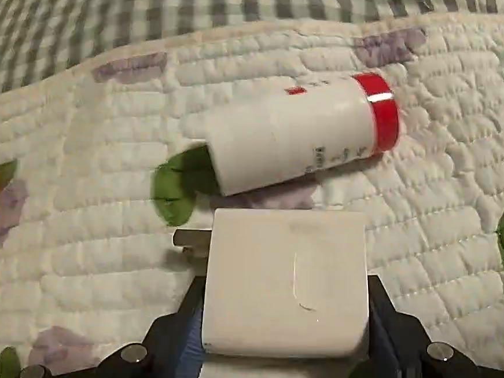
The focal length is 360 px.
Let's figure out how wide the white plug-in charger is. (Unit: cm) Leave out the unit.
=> 4.9
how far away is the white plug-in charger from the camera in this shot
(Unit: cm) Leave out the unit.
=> 10.5
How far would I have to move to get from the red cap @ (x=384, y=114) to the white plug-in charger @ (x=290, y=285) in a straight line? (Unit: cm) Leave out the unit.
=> 7.6
